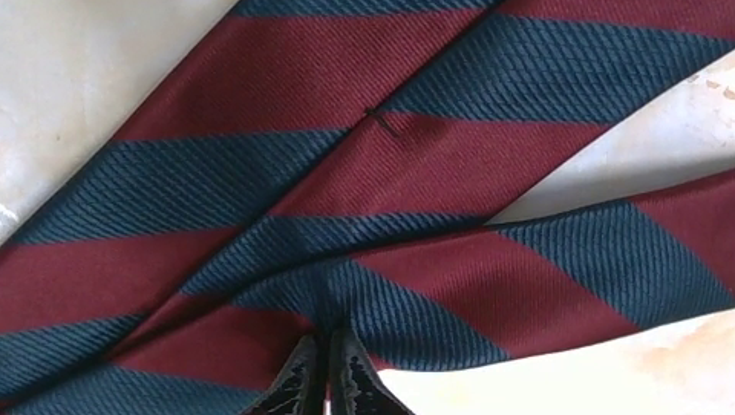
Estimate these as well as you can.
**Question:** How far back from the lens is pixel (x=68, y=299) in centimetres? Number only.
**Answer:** 13.5

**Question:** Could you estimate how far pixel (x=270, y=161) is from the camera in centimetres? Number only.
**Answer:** 13.0

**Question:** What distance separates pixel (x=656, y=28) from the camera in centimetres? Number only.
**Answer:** 12.8

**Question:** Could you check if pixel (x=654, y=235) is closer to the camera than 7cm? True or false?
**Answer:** false

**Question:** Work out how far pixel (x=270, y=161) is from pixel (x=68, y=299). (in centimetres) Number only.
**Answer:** 5.2

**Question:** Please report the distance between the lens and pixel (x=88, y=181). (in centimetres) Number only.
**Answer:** 12.6

